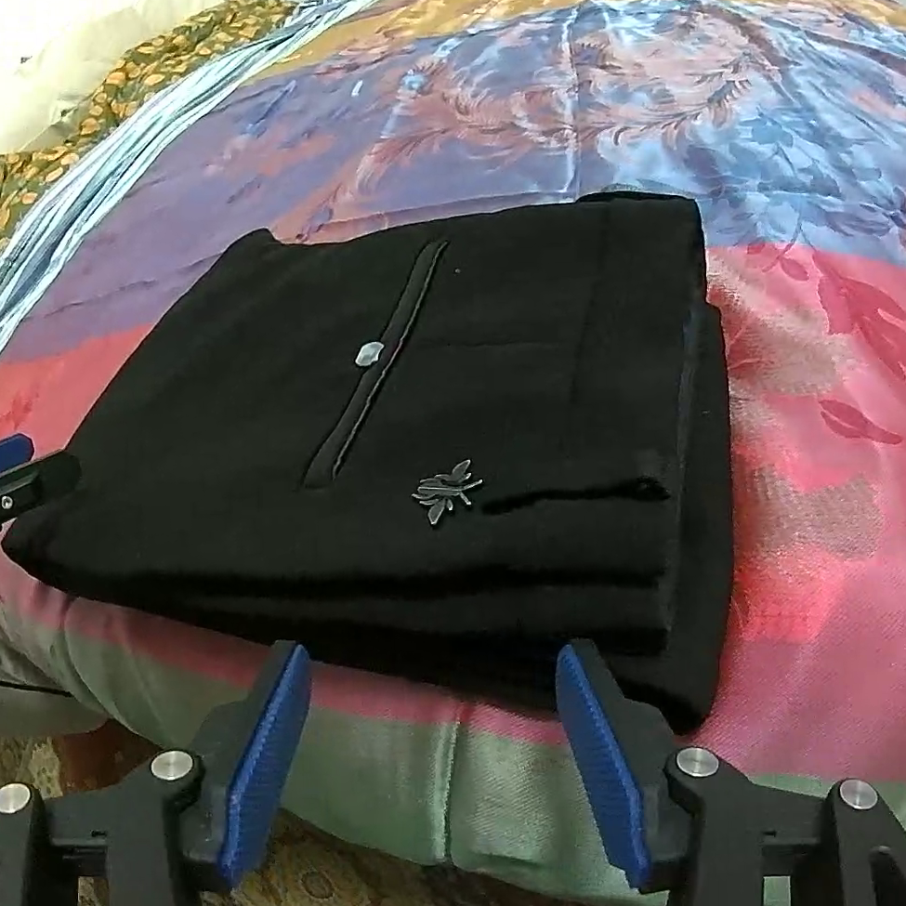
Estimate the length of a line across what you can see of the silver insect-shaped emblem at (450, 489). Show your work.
True size ≈ 1.6 cm
Edge pixels: (422, 506), (474, 477)
Size in the image = sqrt((474 - 422)^2 + (506 - 477)^2) = 60 px
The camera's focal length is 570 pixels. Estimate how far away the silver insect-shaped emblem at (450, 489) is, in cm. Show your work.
Distance from the camera = focal length * true size / size in the image = 570 * 1.6 / 60 = 15.2 cm
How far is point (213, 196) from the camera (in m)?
0.51
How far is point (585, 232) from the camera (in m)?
0.19
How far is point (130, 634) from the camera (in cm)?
22.2
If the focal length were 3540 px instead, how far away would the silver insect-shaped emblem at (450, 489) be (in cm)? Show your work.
Distance from the camera = focal length * true size / size in the image = 3540 * 1.6 / 60 = 94.4 cm
